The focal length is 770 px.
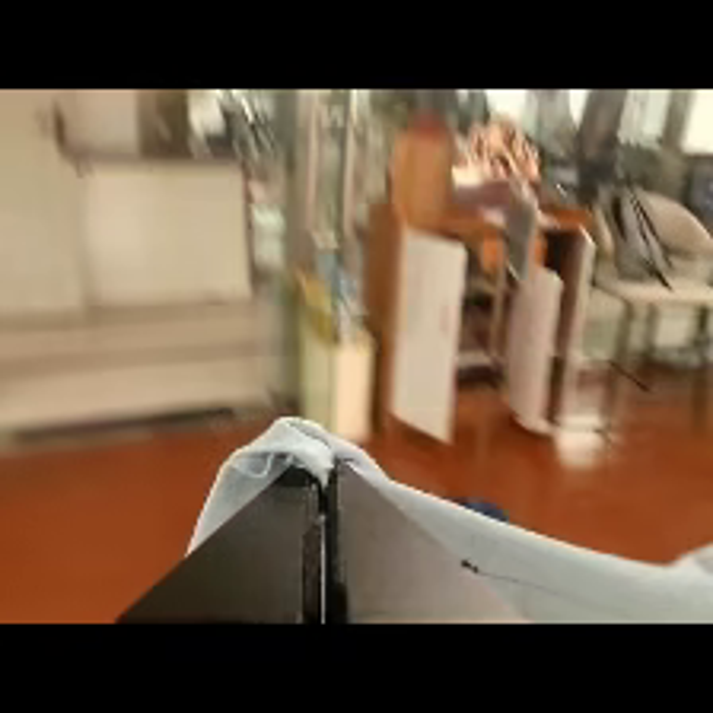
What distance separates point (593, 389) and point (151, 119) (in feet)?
6.407

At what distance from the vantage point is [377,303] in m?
2.517

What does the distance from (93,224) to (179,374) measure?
0.577 m

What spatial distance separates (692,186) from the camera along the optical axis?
2.808m

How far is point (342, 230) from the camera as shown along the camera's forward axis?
244.2 cm

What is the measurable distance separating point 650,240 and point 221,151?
159.8 cm

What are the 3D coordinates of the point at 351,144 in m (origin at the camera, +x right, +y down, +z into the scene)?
(0.060, -0.694, 2.367)

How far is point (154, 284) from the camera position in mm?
2416

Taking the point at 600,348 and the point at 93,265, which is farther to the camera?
the point at 600,348

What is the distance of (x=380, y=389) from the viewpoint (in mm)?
2611

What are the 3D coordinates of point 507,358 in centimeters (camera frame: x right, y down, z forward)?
(63.5, -3.9, 277.0)

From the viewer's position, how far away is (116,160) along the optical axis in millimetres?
2260

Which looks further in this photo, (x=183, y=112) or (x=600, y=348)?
(x=600, y=348)

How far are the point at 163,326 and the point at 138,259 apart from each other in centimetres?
25.1

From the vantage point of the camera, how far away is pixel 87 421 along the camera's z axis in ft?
8.339

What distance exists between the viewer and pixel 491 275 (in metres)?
2.627

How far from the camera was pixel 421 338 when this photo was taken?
247.8cm

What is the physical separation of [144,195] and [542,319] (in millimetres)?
1390

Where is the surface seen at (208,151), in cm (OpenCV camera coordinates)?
(-37.4, -65.9, 231.1)

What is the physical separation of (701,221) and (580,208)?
1.587 ft
